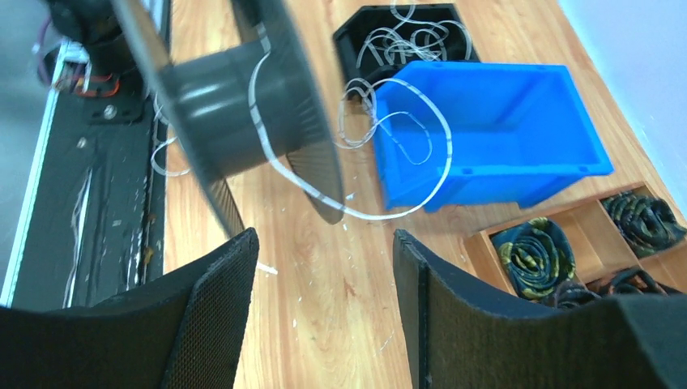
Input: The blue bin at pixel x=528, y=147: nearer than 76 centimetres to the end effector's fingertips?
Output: Yes.
